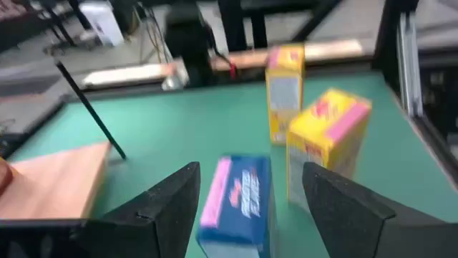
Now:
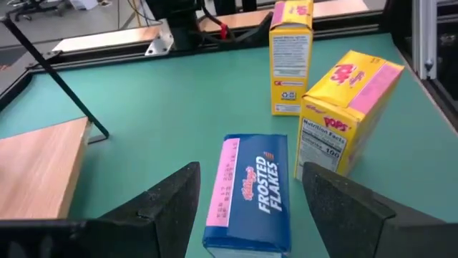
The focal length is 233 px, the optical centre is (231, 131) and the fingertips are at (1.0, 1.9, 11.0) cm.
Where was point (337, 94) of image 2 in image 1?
[315, 125]
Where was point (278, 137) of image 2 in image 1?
[263, 160]
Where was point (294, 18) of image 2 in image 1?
[287, 63]
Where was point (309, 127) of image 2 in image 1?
[294, 153]
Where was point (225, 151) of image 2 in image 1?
[219, 169]
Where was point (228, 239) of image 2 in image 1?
[216, 235]
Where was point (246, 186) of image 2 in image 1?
[233, 196]
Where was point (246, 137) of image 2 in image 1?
[237, 158]
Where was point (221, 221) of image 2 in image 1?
[212, 221]
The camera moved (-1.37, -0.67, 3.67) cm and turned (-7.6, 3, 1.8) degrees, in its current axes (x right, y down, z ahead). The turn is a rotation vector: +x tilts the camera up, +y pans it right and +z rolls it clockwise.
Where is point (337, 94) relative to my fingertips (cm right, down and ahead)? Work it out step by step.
In image 1: (315, 125)
Lens distortion: small
With the camera's turn undone = (315, 125) rotated by (7.6, -3, -1.8) degrees = (302, 92)
Parallax in x = 302 − 337 = -35 px
Pixels from centre = 302 − 231 = 71 px
Depth = (focal length × move right − pixels from centre × move ahead) ÷ parallax = (233 × (-1.37) − 71 × 3.67) ÷ (-35) = (-319.21 − 260.57) ÷ (-35) = -579.78 ÷ (-35) = 16.6 cm
Right of the camera = (x − centre x) × depth ÷ focal length = (337 − 231) × 16.6 ÷ 233 = 7.6 cm
Down from the camera = (y − centre y) × depth ÷ focal length = (94 − 131) × 16.6 ÷ 233 = -2.6 cm
Offset = (right, down, depth) − fingertips = (7.6, -2.6, 16.6) − (1.0, 1.9, 11.0) = (6.6, -4.5, 5.6) cm
Between the fingers? no
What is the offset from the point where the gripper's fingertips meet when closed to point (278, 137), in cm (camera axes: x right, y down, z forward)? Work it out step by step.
In image 1: (263, 160)
Lens distortion: small
With the camera's turn undone = (263, 160) rotated by (7.6, -3, -1.8) degrees = (251, 128)
Parallax in x = 251 − 278 = -27 px
Pixels from centre = 251 − 231 = 20 px
Depth = (focal length × move right − pixels from centre × move ahead) ÷ parallax = (233 × (-1.37) − 20 × 3.67) ÷ (-27) = (-319.21 − 73.4) ÷ (-27) = -392.61 ÷ (-27) = 14.5 cm
Right of the camera = (x − centre x) × depth ÷ focal length = (278 − 231) × 14.5 ÷ 233 = 2.9 cm
Down from the camera = (y − centre y) × depth ÷ focal length = (137 − 131) × 14.5 ÷ 233 = 0.4 cm
Offset = (right, down, depth) − fingertips = (2.9, 0.4, 14.5) − (1.0, 1.9, 11.0) = (1.9, -1.5, 3.5) cm
Between the fingers? no
